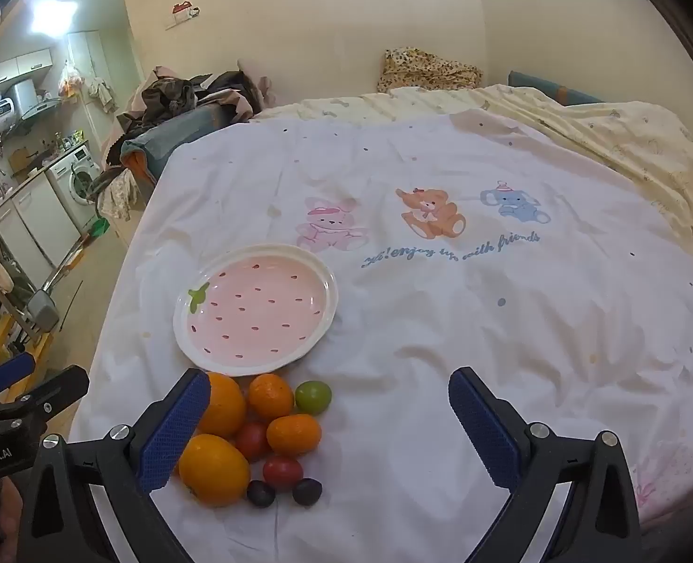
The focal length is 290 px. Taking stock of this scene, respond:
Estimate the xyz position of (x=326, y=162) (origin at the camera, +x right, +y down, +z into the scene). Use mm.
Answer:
(-42, -261, 595)

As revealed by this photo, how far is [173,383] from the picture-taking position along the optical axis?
0.832 ft

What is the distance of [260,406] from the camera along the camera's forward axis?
225mm

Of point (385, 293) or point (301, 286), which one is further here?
point (301, 286)

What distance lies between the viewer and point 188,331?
29.7 cm

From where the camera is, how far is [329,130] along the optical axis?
29.46 inches

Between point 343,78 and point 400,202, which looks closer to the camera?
point 400,202

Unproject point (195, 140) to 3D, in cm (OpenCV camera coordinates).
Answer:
(-38.0, -36.6, 60.5)

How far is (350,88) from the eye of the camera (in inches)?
54.18

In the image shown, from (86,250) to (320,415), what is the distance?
255.6 cm

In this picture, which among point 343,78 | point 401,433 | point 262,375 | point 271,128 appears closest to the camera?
point 401,433

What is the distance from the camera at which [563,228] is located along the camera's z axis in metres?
0.358

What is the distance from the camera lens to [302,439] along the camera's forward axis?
201 millimetres

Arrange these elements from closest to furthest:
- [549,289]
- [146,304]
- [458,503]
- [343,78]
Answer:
[458,503] → [549,289] → [146,304] → [343,78]

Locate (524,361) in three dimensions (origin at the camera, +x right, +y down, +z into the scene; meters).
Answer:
(0.179, 0.078, 0.241)

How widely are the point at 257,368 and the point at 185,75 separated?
1717 millimetres

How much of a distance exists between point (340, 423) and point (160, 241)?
42.0 centimetres

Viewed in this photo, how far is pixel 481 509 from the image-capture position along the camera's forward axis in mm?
143

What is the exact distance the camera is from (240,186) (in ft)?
1.795

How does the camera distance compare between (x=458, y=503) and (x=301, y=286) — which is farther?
(x=301, y=286)

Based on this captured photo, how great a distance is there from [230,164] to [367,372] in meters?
0.595

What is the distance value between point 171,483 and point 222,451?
0.268 feet

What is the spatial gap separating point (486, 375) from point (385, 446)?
120mm
